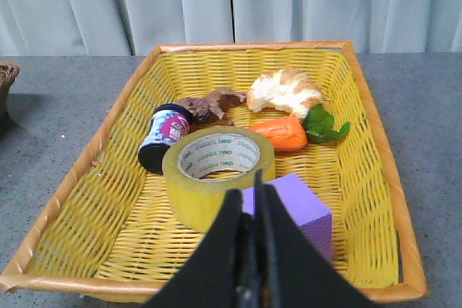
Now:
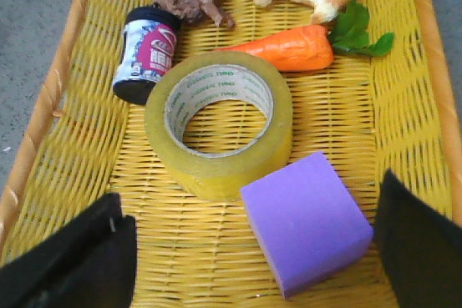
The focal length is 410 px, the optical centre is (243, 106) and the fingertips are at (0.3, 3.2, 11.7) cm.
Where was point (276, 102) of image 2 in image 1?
[262, 152]
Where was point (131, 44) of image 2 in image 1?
[156, 124]
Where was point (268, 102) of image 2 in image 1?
[256, 156]
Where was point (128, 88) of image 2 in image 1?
[151, 150]
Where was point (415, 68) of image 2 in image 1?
[363, 135]
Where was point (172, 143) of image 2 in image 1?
[183, 175]
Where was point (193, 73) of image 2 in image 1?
[201, 138]
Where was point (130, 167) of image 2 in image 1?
[143, 214]
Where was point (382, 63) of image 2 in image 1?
[343, 143]
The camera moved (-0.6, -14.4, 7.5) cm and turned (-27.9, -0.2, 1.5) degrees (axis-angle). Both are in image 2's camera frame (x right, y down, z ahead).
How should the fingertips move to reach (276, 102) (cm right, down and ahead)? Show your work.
In image 1: (262, 152)
Lens distortion: small
Without the rotation = (262, 152) rotated by (27.9, 0.2, -1.5) degrees = (263, -56)
Parallax in y = -56 - 102 = -158 px
Pixels from centre = -56 - 106 = -162 px
Depth = (focal length · move down - pixels from centre · move ahead) / parallax = (410 · (-14.4) - (-162) · 7.5) / (-158) = (-5904 - (-1215)) / (-158) = -4689 / (-158) = 29.7 cm
Right of the camera = (x - centre x) · depth / focal length = (276 - 243) · 29.7 / 410 = 2.4 cm
Down from the camera = (y - centre y) · depth / focal length = (102 - 106) · 29.7 / 410 = -0.3 cm
From the fingertips = (right, down, depth) - fingertips = (2.4, -0.3, 29.7) - (0.3, 3.2, 11.7) = (2.1, -3.5, 18.0) cm
If I closed now, would that point be between the fingertips? no
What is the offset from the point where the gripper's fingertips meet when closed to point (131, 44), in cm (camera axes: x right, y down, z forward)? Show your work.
In image 1: (156, 124)
Lens distortion: small
Without the rotation = (156, 124) rotated by (27.9, 0.2, -1.5) degrees = (146, -86)
Parallax in y = -86 - 44 = -130 px
Pixels from centre = -86 - 106 = -192 px
Depth = (focal length · move down - pixels from centre · move ahead) / parallax = (410 · (-14.4) - (-192) · 7.5) / (-130) = (-5904 - (-1440)) / (-130) = -4464 / (-130) = 34.3 cm
Right of the camera = (x - centre x) · depth / focal length = (131 - 243) · 34.3 / 410 = -9.4 cm
Down from the camera = (y - centre y) · depth / focal length = (44 - 106) · 34.3 / 410 = -5.2 cm
From the fingertips = (right, down, depth) - fingertips = (-9.4, -5.2, 34.3) - (0.3, 3.2, 11.7) = (-9.7, -8.4, 22.6) cm
If I closed now, would that point be between the fingertips? no
